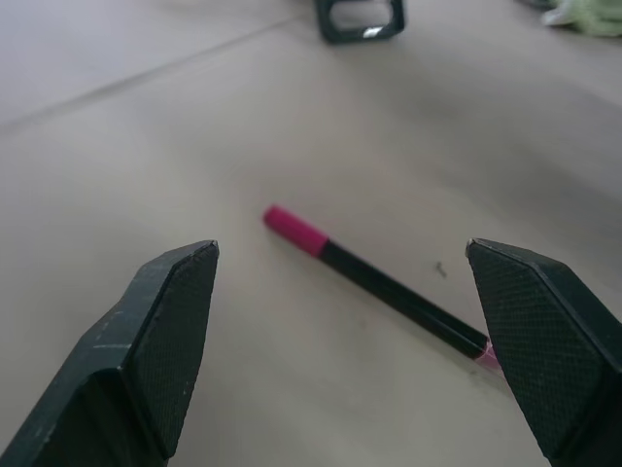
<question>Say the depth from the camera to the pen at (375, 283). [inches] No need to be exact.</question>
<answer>7</answer>
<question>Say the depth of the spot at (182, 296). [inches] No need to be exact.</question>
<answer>3</answer>
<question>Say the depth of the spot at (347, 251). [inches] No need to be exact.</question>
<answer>7</answer>
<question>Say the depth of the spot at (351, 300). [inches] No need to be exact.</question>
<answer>6</answer>
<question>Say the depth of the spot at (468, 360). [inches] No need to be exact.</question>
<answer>6</answer>
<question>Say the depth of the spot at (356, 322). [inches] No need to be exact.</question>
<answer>6</answer>
